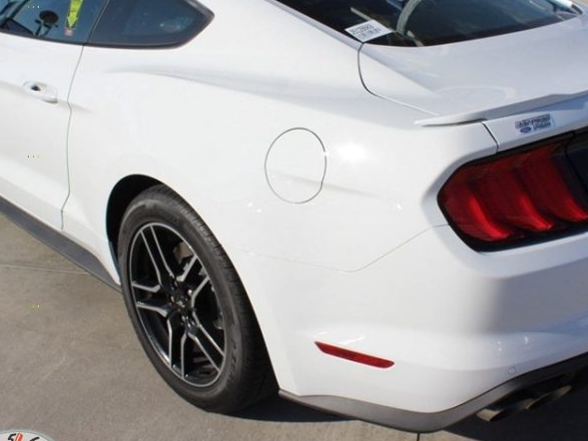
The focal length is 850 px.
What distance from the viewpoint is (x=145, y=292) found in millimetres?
3223

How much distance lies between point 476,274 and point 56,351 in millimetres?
2065

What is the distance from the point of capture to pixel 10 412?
3.22 m

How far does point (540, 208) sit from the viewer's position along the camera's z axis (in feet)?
7.51

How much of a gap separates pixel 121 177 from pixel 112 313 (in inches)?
40.2

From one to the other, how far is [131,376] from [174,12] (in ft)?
4.67

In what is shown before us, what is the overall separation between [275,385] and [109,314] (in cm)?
121

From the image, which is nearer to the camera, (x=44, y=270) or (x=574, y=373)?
(x=574, y=373)

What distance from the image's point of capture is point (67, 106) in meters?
3.34

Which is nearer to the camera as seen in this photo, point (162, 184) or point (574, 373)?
point (574, 373)

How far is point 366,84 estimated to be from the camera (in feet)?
8.36

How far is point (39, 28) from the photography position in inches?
149

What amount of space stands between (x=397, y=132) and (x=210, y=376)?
49.1 inches

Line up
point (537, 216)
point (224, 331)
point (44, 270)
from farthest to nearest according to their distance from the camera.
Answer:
point (44, 270), point (224, 331), point (537, 216)

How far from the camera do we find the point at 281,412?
3.13 metres

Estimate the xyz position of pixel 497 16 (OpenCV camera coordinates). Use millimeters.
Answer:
(772, -773, 3179)

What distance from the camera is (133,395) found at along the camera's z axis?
3286mm

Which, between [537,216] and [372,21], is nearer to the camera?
[537,216]

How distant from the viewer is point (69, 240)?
3.67 m

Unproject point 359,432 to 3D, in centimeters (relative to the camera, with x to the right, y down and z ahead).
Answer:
(23, 73, 301)

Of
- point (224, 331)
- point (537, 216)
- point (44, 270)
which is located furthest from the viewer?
point (44, 270)

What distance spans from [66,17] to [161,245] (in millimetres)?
1233

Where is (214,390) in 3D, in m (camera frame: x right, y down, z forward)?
(-0.27, 0.58, 2.98)
